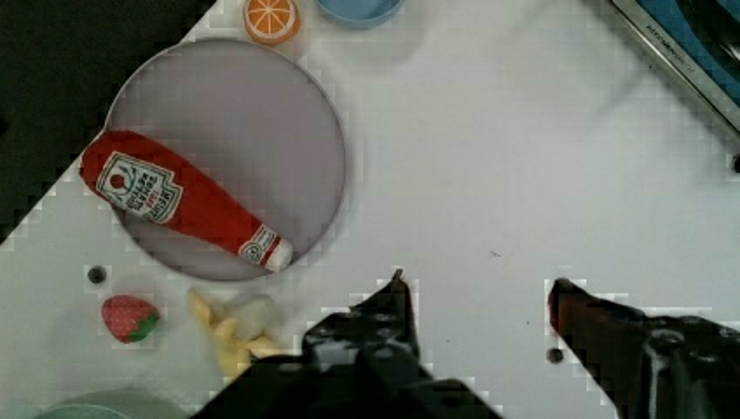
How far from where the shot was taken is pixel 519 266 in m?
0.558

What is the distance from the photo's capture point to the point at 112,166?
1.524 ft

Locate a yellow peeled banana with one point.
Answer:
[232,329]

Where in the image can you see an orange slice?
[271,18]

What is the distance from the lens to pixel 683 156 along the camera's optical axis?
55.9 centimetres

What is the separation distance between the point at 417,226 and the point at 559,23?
0.844 feet

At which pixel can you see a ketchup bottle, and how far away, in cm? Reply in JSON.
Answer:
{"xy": [173, 201], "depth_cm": 48.5}

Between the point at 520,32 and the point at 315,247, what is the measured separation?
0.310 metres

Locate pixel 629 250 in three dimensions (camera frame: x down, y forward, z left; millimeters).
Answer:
(46, 557, -255)

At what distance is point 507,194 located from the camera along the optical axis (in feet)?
1.836

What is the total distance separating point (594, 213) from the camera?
559mm

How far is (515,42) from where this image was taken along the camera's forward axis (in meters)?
0.562

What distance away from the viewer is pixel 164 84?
0.546m

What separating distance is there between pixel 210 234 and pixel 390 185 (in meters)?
0.185

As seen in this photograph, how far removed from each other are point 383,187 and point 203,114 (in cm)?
19.9

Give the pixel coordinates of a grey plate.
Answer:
(262, 112)

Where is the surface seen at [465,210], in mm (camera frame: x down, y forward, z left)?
(5, 559, -87)

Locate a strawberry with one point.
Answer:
(130,316)

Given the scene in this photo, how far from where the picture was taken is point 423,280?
1.833 feet
